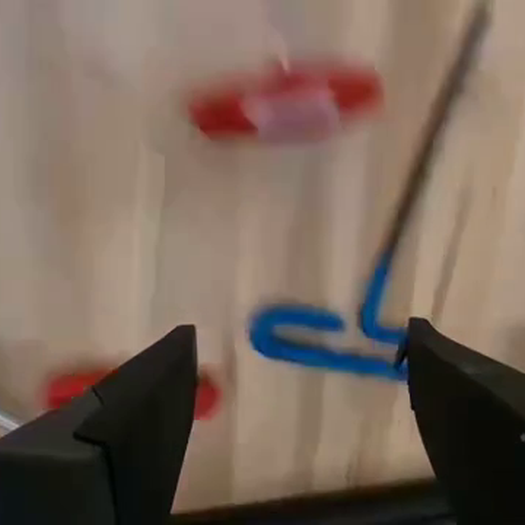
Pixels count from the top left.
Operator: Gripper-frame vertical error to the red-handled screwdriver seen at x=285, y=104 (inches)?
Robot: The gripper's vertical error to the red-handled screwdriver seen at x=285, y=104, expressed in its own frame, is 2.0 inches up.
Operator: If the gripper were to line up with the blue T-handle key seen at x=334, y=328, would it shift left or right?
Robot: For the blue T-handle key seen at x=334, y=328, it's right.
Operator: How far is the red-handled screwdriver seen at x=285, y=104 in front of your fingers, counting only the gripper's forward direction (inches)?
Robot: Looks like 4.3 inches.
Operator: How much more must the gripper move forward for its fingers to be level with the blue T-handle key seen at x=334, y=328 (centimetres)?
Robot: That'd be 11.8 centimetres.
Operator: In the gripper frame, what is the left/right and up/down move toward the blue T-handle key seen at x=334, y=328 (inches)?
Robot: The in-plane displacement from the gripper axis to the blue T-handle key seen at x=334, y=328 amounts to 1.0 inches right and 2.2 inches down.
